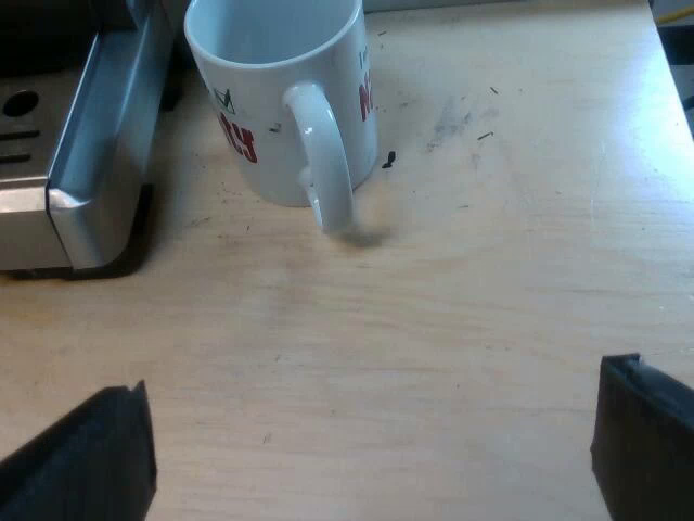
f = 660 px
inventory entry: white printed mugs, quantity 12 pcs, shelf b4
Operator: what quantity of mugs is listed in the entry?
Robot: 12 pcs
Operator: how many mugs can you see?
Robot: there's just one mug.
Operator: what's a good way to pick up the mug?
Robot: grip it by the handle
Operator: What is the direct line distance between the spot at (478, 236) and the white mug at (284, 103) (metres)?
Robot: 0.118 m
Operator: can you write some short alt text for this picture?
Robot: a white mug with printed lettering stands on a pale wooden surface beside a metal appliance.
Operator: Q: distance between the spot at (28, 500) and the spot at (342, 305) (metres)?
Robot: 0.256 m
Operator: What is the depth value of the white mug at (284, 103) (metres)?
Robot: 0.300 m
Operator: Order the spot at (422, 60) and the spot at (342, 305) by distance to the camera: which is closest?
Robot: The spot at (342, 305)
